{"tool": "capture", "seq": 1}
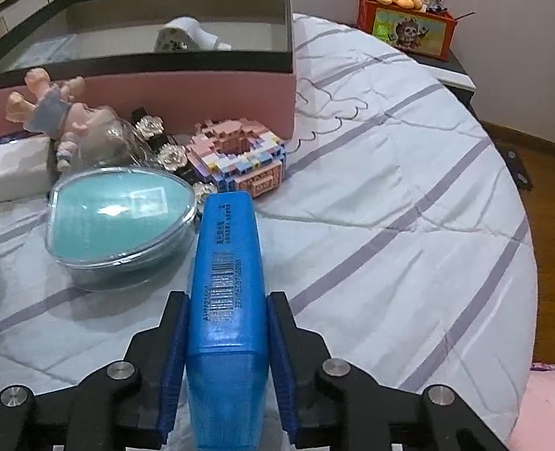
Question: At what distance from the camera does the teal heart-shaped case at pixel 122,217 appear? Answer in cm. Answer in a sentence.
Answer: In camera coordinates, the teal heart-shaped case at pixel 122,217 has a depth of 14.3 cm.

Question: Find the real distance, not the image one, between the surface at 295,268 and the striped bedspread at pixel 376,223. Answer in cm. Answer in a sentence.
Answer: The real-world distance between the surface at 295,268 and the striped bedspread at pixel 376,223 is approximately 5.2 cm.

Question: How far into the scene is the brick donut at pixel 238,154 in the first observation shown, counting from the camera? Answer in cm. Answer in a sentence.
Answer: Relative to the camera, the brick donut at pixel 238,154 in the first observation shown sits at a depth of 19.0 cm.

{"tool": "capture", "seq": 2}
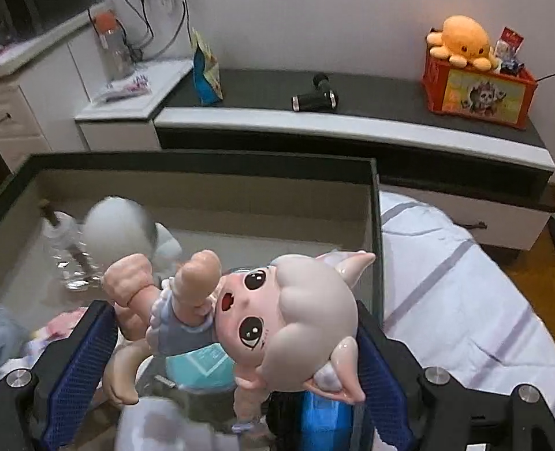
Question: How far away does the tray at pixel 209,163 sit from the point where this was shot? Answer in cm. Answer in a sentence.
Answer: From where the picture was taken, the tray at pixel 209,163 is about 23.4 cm away.

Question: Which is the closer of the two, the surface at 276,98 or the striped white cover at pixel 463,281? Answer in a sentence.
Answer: When the surface at 276,98 and the striped white cover at pixel 463,281 are compared by distance to the camera, the closer is the striped white cover at pixel 463,281.

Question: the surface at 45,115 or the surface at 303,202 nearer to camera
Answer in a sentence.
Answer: Measured from the camera, the closer of the surface at 45,115 and the surface at 303,202 is the surface at 303,202.

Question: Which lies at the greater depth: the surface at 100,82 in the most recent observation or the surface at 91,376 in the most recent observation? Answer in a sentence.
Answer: Looking at the surface at 100,82 in the most recent observation and the surface at 91,376 in the most recent observation, the one further back is the surface at 100,82 in the most recent observation.

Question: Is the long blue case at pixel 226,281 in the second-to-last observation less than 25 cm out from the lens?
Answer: yes

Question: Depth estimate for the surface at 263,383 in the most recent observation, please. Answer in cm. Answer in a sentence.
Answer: The surface at 263,383 in the most recent observation appears at a camera distance of 9.2 cm.

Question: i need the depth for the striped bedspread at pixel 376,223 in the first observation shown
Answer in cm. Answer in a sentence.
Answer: From where the picture was taken, the striped bedspread at pixel 376,223 in the first observation shown is about 18.2 cm away.

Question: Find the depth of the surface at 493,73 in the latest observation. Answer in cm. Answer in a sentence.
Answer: The surface at 493,73 in the latest observation has a depth from the camera of 77.6 cm.

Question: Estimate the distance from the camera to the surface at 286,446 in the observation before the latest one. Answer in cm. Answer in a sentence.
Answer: Seen from the camera, the surface at 286,446 in the observation before the latest one lies at a depth of 11.2 cm.

